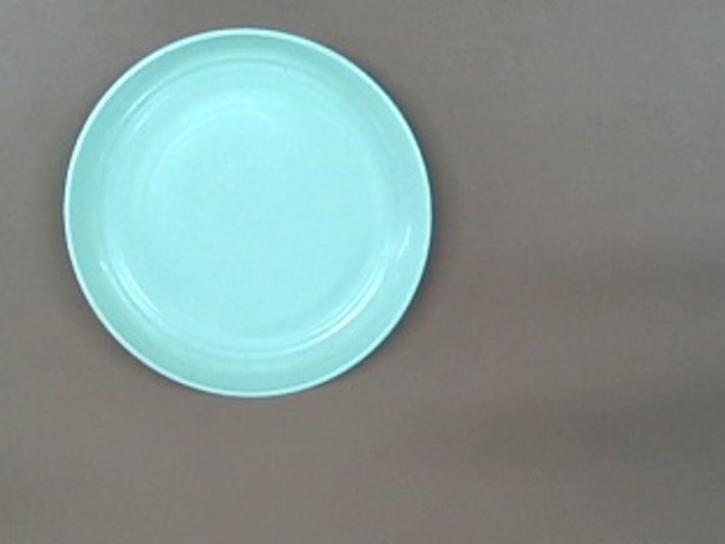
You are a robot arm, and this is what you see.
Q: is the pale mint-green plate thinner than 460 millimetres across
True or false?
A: True
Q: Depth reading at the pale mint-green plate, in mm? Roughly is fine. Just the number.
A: 504
